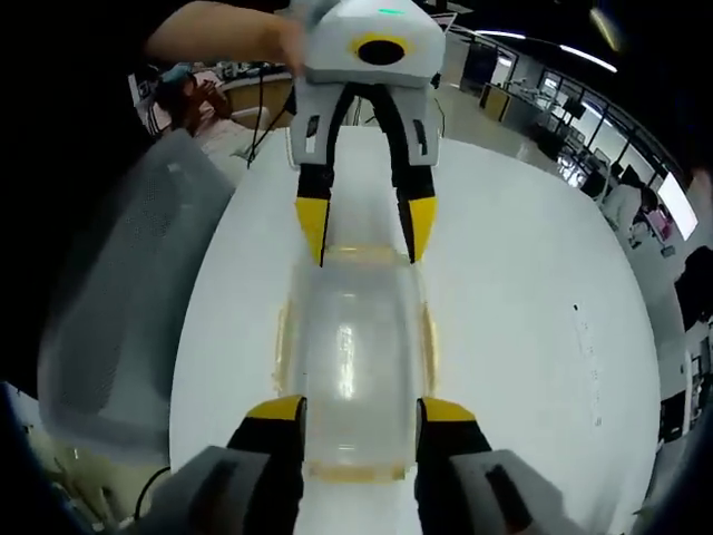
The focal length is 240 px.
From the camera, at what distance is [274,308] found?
247mm

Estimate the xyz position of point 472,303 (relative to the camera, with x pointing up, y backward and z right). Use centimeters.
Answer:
(-2.1, -26.6, 14.3)

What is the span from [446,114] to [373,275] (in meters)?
3.803

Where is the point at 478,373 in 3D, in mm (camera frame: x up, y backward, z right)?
(-96, -223, 134)

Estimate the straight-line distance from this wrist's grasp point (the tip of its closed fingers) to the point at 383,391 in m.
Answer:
0.097

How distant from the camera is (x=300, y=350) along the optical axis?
227mm

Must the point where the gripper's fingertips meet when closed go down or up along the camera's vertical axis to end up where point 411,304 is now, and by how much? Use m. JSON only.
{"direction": "up", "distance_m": 0.035}

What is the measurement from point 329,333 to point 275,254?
0.409 ft

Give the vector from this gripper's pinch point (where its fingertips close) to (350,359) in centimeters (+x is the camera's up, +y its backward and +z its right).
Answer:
(-1.7, -9.8, -1.8)

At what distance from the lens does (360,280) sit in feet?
0.889

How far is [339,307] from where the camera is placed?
25.3 cm

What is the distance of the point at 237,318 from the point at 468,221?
1.179 ft

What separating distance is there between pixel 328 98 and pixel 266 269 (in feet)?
0.682

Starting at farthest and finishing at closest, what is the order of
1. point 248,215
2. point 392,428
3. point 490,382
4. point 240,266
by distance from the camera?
point 248,215 > point 240,266 > point 490,382 > point 392,428

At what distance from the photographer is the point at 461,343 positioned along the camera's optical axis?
240 mm

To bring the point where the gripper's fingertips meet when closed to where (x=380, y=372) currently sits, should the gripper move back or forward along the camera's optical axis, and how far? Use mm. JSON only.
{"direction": "forward", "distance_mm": 93}

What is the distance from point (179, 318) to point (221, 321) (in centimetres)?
13.2

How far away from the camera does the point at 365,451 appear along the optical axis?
181mm

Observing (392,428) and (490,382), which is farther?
(490,382)

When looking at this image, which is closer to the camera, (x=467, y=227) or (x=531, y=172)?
(x=467, y=227)

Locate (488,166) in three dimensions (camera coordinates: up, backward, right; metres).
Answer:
(0.299, -0.460, 0.325)

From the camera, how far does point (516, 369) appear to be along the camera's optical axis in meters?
0.225

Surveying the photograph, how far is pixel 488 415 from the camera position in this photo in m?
0.199

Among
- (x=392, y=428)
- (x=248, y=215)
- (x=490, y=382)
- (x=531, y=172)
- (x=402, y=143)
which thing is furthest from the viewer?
(x=531, y=172)

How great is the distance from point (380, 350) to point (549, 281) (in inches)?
12.42

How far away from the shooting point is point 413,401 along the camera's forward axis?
207mm

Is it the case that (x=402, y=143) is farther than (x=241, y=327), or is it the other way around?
(x=241, y=327)
